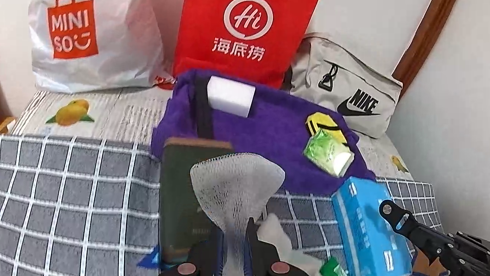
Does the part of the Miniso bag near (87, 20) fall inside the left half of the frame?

Yes.

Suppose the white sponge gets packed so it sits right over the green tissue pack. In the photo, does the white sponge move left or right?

Right.

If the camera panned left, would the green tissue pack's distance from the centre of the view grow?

Yes.

